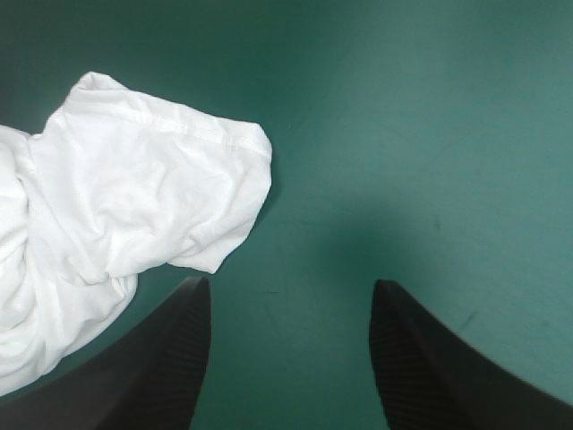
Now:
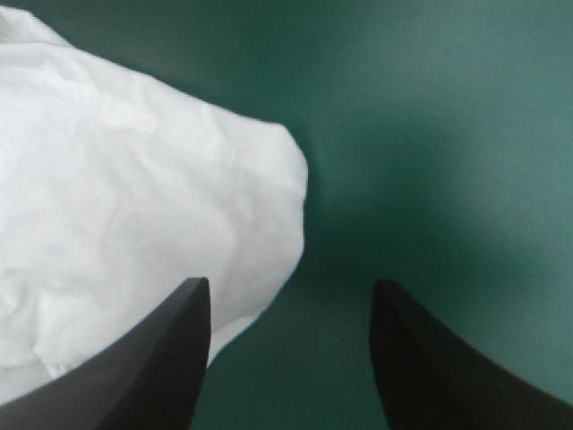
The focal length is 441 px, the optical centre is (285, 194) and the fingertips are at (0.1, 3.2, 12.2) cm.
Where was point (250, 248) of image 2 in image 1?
[242, 186]
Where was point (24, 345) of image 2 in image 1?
[101, 263]
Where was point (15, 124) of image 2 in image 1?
[98, 137]
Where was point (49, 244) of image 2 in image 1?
[124, 195]
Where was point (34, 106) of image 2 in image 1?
[110, 126]
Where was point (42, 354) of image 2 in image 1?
[111, 270]
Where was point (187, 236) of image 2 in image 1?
[207, 183]
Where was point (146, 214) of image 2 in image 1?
[183, 174]
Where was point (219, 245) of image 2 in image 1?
[225, 186]
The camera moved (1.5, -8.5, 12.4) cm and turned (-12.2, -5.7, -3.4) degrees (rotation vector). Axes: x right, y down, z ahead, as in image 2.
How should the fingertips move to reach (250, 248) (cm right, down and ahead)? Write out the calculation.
Same point in image 1: (242, 186)
Lens distortion: small
Without the rotation = (242, 186) rotated by (12.2, 5.7, 3.4) degrees = (289, 89)
Shift in y = 89 - 248 = -159 px
Pixels from centre = 89 - 194 = -105 px
Depth = (focal length · move down - pixels from centre · move ahead) / shift = (441 · (-8.5) - (-105) · 12.4) / (-159) = (-3748.5 - (-1302)) / (-159) = -2446.5 / (-159) = 15.4 cm
Right of the camera = (x - centre x) · depth / focal length = (250 - 285) · 15.4 / 441 = -1.2 cm
Down from the camera = (y - centre y) · depth / focal length = (248 - 194) · 15.4 / 441 = 1.9 cm
From the fingertips = (right, down, depth) - fingertips = (-1.2, 1.9, 15.4) - (0.1, 3.2, 12.2) = (-1.3, -1.3, 3.2) cm
Between the fingers? no
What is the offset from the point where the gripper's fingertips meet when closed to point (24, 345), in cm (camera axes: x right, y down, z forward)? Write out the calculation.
Same point in image 1: (101, 263)
Lens distortion: small
Without the rotation = (101, 263) rotated by (12.2, 5.7, 3.4) degrees = (151, 158)
Shift in y = 158 - 345 = -187 px
Pixels from centre = 158 - 194 = -36 px
Depth = (focal length · move down - pixels from centre · move ahead) / shift = (441 · (-8.5) - (-36) · 12.4) / (-187) = (-3748.5 - (-446.4)) / (-187) = -3302.1 / (-187) = 17.7 cm
Right of the camera = (x - centre x) · depth / focal length = (24 - 285) · 17.7 / 441 = -10.5 cm
Down from the camera = (y - centre y) · depth / focal length = (345 - 194) · 17.7 / 441 = 6.1 cm
From the fingertips = (right, down, depth) - fingertips = (-10.5, 6.1, 17.7) - (0.1, 3.2, 12.2) = (-10.6, 2.9, 5.5) cm
Between the fingers? no
